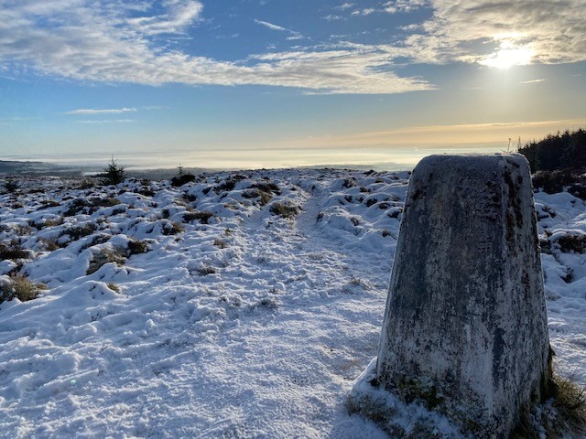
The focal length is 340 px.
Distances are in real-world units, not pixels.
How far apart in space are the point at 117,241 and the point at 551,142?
142 feet

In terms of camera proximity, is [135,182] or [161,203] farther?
[135,182]

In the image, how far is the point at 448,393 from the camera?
2984mm

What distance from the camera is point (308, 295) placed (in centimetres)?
644

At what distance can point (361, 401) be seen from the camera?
3.42 m

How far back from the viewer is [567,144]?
110 feet

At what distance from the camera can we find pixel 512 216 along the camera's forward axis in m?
2.83

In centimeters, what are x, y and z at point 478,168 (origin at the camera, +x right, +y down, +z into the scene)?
(157, -43, 288)

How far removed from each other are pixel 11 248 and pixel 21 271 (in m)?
1.63

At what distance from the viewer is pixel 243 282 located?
709 centimetres

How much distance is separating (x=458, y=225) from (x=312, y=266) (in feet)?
17.2

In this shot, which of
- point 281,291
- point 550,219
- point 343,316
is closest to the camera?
point 343,316

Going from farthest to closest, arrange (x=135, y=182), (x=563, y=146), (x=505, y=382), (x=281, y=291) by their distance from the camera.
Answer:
(x=563, y=146) → (x=135, y=182) → (x=281, y=291) → (x=505, y=382)

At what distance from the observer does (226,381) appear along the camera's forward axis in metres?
4.03

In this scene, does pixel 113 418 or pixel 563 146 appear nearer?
pixel 113 418

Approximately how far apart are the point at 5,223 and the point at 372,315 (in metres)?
12.2

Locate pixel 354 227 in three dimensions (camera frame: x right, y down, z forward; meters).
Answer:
(1.93, 0.24, 10.61)

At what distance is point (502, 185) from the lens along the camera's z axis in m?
2.82

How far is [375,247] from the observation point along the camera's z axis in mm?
9211

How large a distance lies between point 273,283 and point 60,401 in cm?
397

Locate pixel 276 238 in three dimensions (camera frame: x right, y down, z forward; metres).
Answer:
(-0.51, 0.56, 10.16)

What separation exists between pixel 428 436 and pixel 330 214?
937 cm

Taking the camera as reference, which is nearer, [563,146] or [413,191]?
[413,191]
